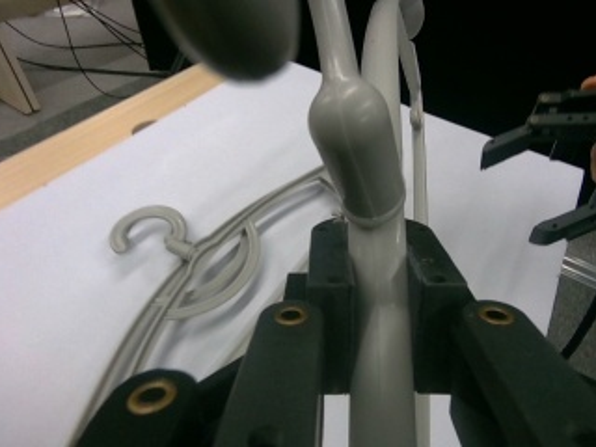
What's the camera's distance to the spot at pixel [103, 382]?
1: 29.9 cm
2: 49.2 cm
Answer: 1
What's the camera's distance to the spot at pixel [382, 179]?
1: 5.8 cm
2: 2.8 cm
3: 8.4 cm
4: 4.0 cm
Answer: 3
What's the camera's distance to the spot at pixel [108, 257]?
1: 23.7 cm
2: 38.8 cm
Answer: 2
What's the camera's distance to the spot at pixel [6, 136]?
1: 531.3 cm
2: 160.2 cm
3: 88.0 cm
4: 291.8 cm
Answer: 2
